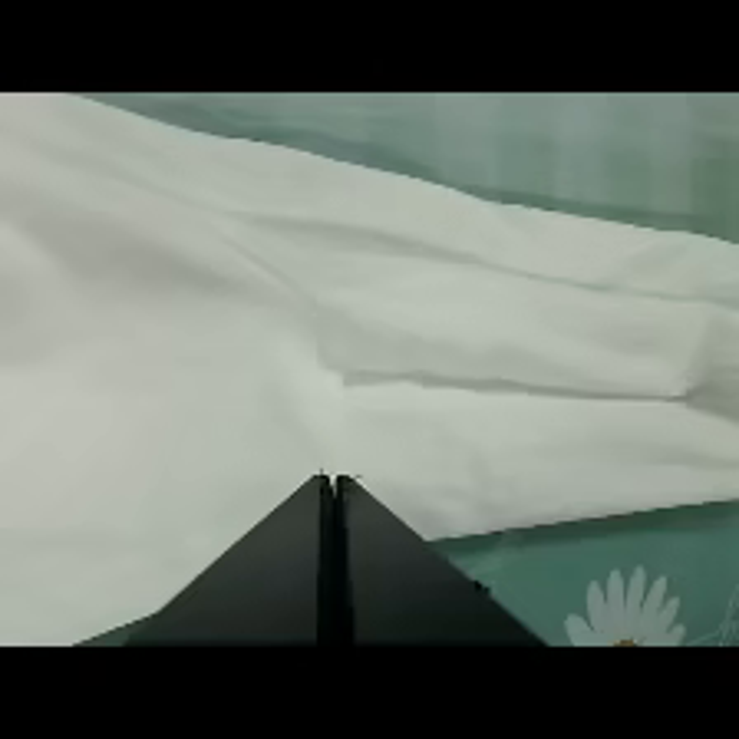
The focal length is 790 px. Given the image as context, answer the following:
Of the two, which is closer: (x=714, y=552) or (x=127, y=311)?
(x=127, y=311)

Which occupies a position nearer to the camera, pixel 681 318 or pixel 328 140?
pixel 328 140

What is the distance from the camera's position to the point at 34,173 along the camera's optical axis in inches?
9.97

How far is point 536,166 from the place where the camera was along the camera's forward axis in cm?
37.9

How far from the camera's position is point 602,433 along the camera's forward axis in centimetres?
41.3

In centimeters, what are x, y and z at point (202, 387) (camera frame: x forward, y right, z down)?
(28.9, -5.1, 0.2)

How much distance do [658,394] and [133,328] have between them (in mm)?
297

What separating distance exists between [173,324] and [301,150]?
87 millimetres

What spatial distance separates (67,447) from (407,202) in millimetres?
171

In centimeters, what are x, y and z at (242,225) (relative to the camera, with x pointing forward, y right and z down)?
(29.5, -3.8, -5.8)

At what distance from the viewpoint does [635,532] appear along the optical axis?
43.1 cm

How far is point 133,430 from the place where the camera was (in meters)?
0.275

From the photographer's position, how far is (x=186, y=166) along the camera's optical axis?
0.282m

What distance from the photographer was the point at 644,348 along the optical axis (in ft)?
1.413

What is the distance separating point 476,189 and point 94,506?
214mm

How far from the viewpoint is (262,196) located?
299 millimetres

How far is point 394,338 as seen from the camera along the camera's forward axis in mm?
336

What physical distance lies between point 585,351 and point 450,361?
0.090m

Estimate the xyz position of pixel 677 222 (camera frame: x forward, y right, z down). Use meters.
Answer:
(0.443, 0.186, -0.089)

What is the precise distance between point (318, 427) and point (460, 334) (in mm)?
84

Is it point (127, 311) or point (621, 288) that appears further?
point (621, 288)
